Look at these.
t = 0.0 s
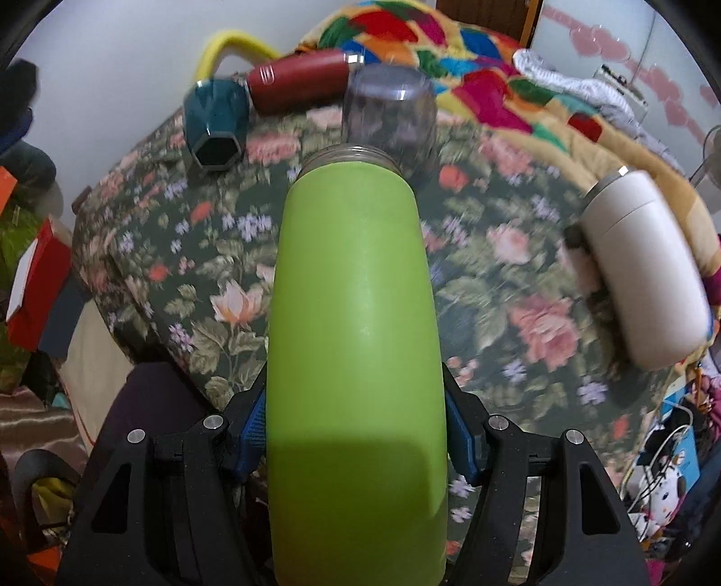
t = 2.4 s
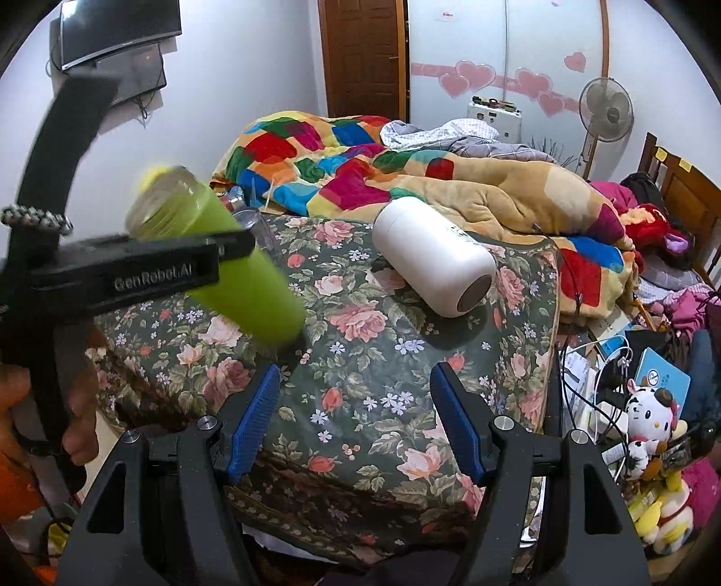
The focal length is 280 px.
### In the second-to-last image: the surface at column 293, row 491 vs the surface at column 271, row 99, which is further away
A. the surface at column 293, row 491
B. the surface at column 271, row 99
B

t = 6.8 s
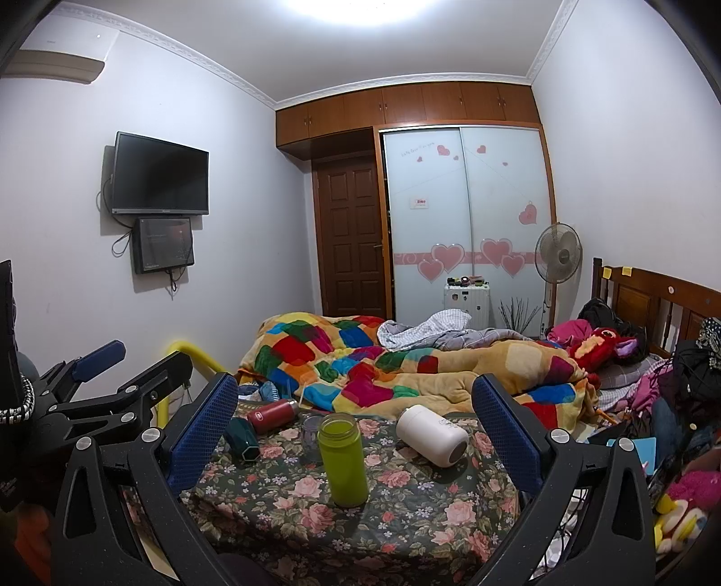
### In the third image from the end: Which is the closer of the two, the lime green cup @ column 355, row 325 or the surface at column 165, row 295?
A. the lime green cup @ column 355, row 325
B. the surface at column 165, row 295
A

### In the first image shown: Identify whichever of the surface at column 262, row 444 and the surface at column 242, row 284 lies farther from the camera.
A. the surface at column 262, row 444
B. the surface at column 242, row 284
B

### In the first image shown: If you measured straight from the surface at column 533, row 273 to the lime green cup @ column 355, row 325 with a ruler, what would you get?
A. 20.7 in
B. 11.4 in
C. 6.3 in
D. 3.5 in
C

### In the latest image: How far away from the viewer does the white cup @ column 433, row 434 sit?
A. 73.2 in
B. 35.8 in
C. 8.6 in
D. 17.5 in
D

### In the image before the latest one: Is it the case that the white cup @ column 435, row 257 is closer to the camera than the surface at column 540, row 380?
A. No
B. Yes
B

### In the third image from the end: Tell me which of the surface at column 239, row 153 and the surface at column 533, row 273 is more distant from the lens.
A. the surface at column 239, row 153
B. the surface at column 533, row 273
A

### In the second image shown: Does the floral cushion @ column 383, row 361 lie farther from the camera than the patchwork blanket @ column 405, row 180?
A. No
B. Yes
A

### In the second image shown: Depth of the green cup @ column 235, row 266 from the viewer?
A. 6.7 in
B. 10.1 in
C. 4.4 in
A

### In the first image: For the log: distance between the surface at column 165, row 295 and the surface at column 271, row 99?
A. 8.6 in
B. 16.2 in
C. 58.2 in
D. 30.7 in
A

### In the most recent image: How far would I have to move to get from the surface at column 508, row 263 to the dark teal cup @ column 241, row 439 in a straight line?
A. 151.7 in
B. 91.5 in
B

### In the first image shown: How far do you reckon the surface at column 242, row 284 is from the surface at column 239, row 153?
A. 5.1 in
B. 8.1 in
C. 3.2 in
A

